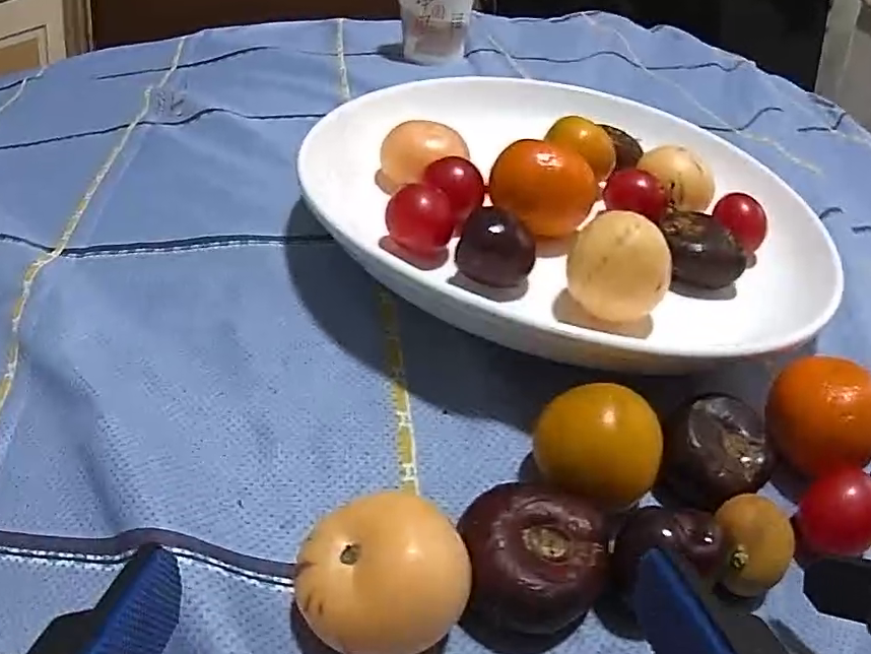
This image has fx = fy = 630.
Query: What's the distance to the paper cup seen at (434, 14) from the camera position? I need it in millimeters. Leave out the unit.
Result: 457
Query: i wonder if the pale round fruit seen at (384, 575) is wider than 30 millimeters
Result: Yes.
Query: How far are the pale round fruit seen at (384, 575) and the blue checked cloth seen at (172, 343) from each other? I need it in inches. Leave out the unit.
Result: 5.4
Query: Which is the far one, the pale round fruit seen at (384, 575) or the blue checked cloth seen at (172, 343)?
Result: blue checked cloth
